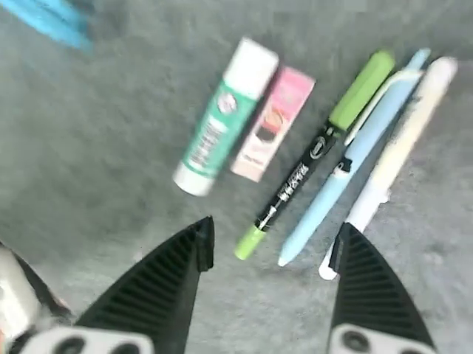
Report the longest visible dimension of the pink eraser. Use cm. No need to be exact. My estimate is 6 cm.
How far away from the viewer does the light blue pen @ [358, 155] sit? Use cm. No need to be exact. Roughly 18 cm.
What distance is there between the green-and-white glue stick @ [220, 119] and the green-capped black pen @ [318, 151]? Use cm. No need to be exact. About 6 cm.
